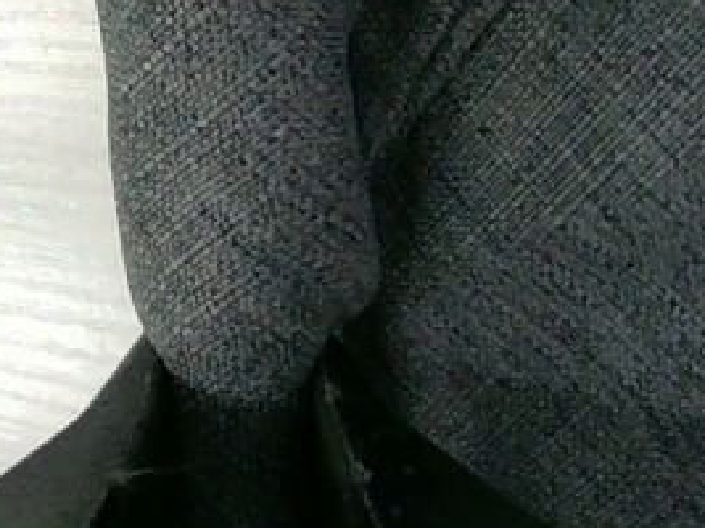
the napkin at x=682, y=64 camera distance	11.9 centimeters
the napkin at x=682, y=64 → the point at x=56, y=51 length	9.2 centimeters
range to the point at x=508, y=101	12.8 centimeters
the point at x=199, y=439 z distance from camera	12.9 centimeters
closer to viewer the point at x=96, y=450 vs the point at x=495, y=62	the point at x=96, y=450
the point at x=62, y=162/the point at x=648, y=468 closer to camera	the point at x=648, y=468
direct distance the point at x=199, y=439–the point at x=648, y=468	5.7 centimeters
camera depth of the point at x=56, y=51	15.7 centimeters
